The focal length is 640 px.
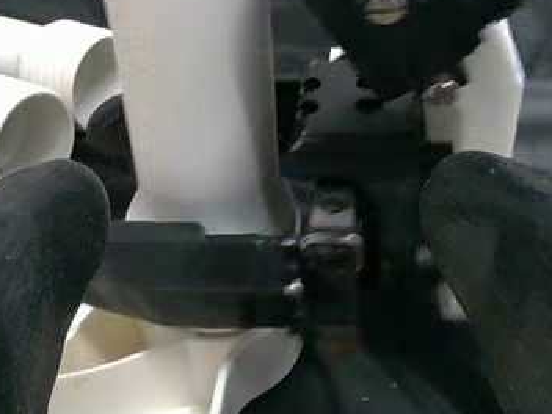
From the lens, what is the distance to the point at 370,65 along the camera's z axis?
4.68 inches

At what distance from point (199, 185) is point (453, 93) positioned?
0.199 ft

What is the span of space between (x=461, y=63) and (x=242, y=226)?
66 mm

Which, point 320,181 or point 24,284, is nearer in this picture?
point 24,284

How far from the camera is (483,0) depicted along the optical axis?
0.10 m

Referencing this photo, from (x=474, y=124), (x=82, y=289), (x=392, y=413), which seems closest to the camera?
(x=82, y=289)

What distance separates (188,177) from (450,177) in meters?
0.07

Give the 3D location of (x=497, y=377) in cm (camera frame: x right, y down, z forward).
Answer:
(2.8, 2.1, 8.5)

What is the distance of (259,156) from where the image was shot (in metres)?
0.15

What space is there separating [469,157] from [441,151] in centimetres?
4.3

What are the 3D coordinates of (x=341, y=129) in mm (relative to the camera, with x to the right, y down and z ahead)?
(14, -17, 143)

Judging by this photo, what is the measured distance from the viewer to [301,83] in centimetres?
16.3

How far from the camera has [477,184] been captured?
8.8cm

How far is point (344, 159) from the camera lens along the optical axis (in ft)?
0.47

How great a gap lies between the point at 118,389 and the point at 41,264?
0.10m

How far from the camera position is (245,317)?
0.471 feet

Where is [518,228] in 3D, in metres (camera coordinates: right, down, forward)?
(0.028, 0.002, 0.077)

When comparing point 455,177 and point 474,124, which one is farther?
point 474,124

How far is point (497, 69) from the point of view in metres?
0.12

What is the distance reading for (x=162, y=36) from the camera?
13.3 centimetres

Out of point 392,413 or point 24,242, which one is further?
point 392,413

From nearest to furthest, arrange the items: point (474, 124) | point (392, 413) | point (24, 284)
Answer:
1. point (24, 284)
2. point (474, 124)
3. point (392, 413)

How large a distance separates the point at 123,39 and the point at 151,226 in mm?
44
